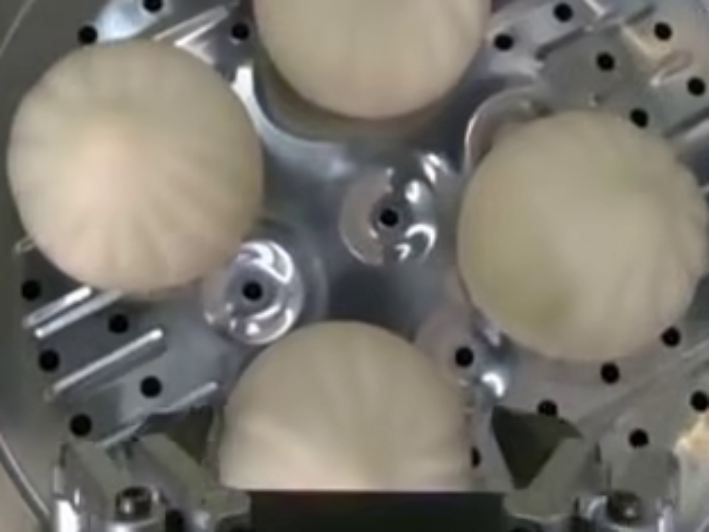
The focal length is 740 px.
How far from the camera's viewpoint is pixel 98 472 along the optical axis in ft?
0.504

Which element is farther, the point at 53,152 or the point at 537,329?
the point at 537,329

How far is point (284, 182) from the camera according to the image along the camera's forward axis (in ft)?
0.805

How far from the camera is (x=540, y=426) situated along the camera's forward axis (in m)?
0.200

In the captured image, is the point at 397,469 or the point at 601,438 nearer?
the point at 397,469

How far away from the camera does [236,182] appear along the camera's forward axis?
20.9 centimetres

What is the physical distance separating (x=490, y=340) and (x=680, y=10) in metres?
0.133

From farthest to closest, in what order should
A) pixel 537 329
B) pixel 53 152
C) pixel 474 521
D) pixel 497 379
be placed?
pixel 497 379 > pixel 537 329 > pixel 53 152 > pixel 474 521

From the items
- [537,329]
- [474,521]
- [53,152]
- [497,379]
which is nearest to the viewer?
[474,521]

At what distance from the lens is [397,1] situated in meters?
0.215

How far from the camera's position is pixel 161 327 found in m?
0.237

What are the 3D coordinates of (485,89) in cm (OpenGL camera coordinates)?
(4.4, 6.0, -25.1)

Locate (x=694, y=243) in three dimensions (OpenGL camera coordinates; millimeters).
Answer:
(94, 6, -211)

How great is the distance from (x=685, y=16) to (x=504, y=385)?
0.465 feet

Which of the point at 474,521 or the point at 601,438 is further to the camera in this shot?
the point at 601,438

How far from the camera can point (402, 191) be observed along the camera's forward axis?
246 millimetres

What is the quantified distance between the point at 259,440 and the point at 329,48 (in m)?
0.120

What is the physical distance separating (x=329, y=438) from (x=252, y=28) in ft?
0.458

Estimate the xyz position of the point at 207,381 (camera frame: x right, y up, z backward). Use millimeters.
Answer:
(-47, -37, -236)

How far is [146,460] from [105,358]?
0.245 feet

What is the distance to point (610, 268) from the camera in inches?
8.10

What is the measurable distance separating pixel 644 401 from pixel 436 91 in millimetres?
121

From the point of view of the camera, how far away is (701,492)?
0.790 feet
